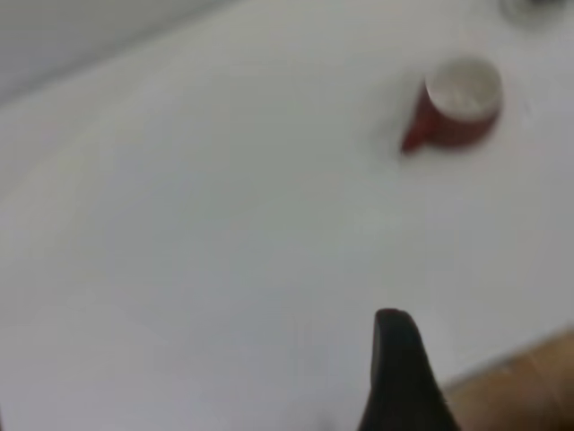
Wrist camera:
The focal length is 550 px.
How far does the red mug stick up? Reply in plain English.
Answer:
I'd say 3.4 inches.
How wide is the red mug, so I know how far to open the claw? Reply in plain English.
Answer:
About 3.5 inches across.
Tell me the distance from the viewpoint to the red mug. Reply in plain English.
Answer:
Looks like 23.6 inches.
